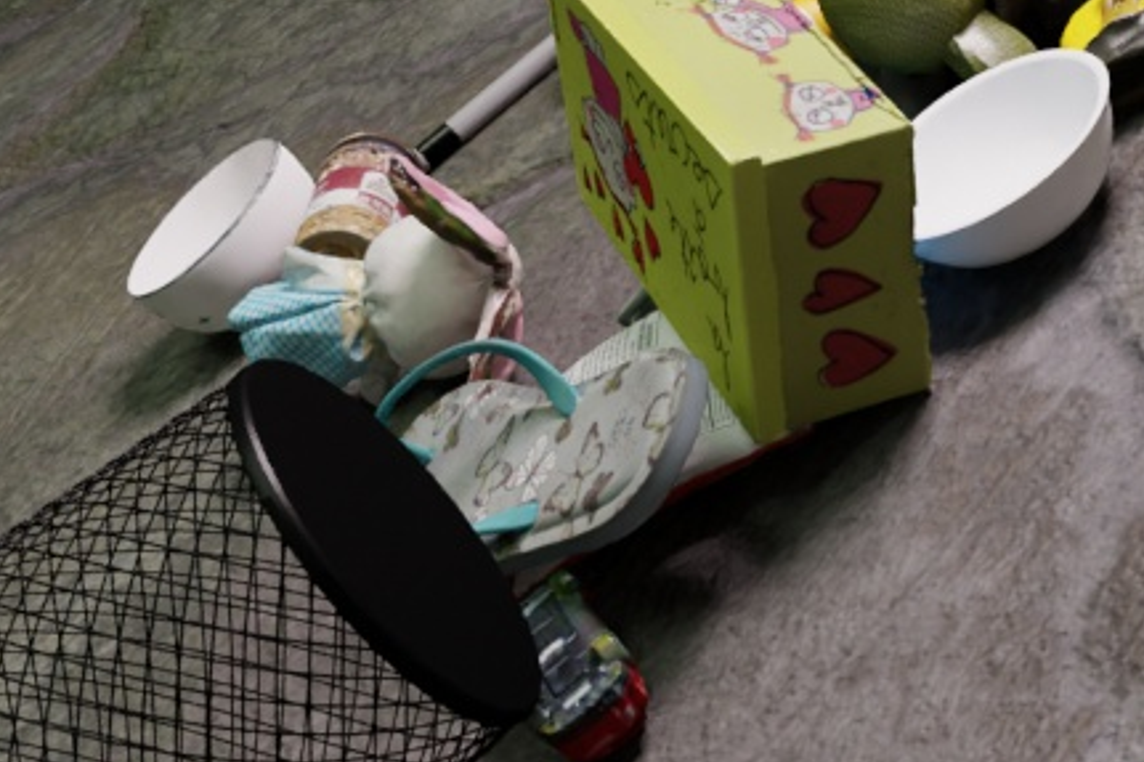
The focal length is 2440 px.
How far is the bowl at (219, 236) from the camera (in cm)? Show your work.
Opposite edges: (300, 160), (153, 314)
Real size ~ 11.6 cm
Size in pixels = sqrt((300 - 153)**2 + (314 - 160)**2) = 213 px
Distance from the camera = focal length * real size / size in pixels = 2440 * 11.6 / 213 = 132.9 cm
